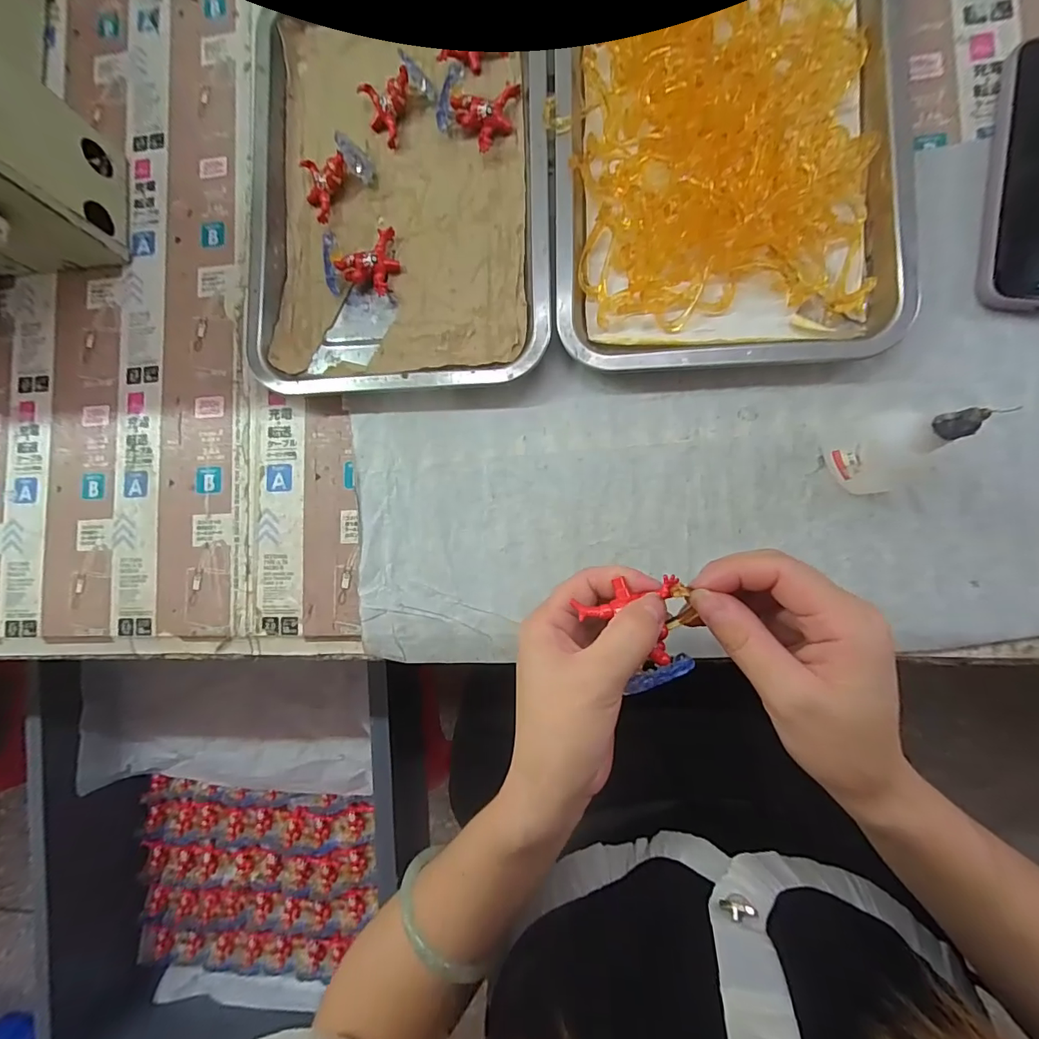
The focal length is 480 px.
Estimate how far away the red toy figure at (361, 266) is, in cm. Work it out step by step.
Opposite edges: (328, 262), (400, 262)
Actual size ≈ 5.0 cm
Size in the image = 400 − 328 = 72 px
Depth = focal length × actual size / size in the image = 480 × 5.0 / 72 = 33.3 cm
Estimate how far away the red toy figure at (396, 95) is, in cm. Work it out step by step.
Opposite edges: (371, 128), (430, 79)
Actual size ≈ 5.4 cm
Size in the image = √((430 − 371)² + (128 − 79)²) = 77 px
Depth = focal length × actual size / size in the image = 480 × 5.4 / 77 = 33.7 cm
